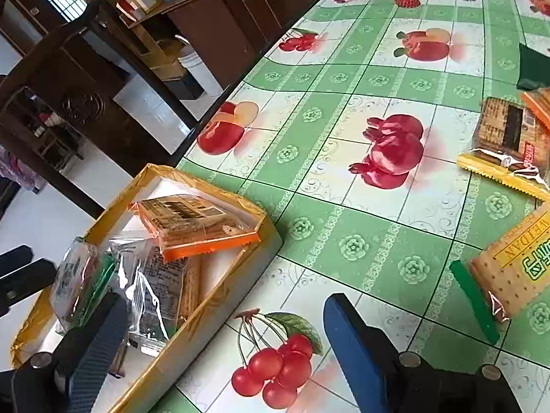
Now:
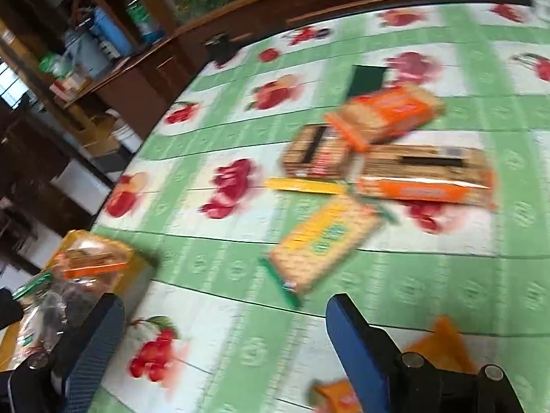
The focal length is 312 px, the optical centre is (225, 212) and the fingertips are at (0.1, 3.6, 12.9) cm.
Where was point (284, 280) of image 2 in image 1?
[494, 305]
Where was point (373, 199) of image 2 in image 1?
out of view
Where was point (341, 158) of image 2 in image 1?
[543, 155]
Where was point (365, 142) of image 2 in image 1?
out of view
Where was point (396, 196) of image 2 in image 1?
out of view
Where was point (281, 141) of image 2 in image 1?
[452, 106]
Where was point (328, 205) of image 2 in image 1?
[536, 212]
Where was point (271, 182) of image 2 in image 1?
[461, 158]
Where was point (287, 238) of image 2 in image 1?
[496, 246]
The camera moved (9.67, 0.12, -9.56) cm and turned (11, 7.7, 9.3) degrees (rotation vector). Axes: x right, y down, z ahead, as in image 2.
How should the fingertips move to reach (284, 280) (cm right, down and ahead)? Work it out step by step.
Same point in image 1: (494, 305)
Lens distortion: too large to triangulate
Depth ≈ 22.6 cm
Right of the camera ≈ 4.4 cm
Down from the camera ≈ 5.1 cm
From the fingertips = (right, down, depth) - fingertips = (4.4, 5.1, 22.6) - (0.1, 3.6, 12.9) = (4.3, 1.5, 9.7) cm
If I closed now, would that point be between the fingertips? no
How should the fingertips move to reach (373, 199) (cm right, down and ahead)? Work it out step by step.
Same point in image 1: out of view, so can't triangulate
Depth ≈ 22.8 cm
Right of the camera ≈ 11.8 cm
Down from the camera ≈ -1.1 cm
From the fingertips = (right, down, depth) - fingertips = (11.8, -1.1, 22.8) - (0.1, 3.6, 12.9) = (11.7, -4.7, 9.9) cm
If I closed now, would that point be between the fingertips? no
